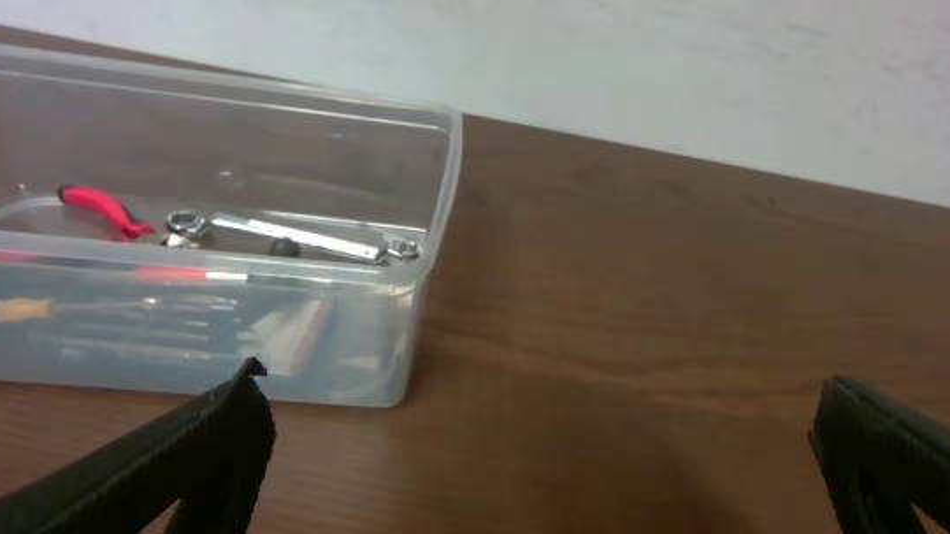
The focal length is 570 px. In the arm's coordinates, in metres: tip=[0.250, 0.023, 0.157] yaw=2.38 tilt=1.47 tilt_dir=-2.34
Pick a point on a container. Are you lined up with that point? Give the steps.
Container: at (115, 313)
Going straight down, the gripper lands: below the picture
Gap right in the picture ≈ -0.170 m
Gap up in the picture ≈ 0.120 m
Picture right, in the arm's axes = (cos(yaw), sin(yaw)) = (cos(2.38), sin(2.38)) = (-0.724, 0.690)
Picture up, in the arm's axes = (-sin(yaw), cos(yaw)) = (-0.690, -0.724)
Move = gap right × picture right + gap up × picture up = -0.170 × (-0.724, 0.690) + 0.120 × (-0.690, -0.724) = (0.040, -0.204) m
Goal = tip + move = (0.250, 0.023) + (0.040, -0.204) = (0.290, -0.181) m
Distance to move = √(0.040² + (-0.204)²) = 0.208 m
Lined up (within 0.02 m)? 0.208 ≥ 0.02, so no
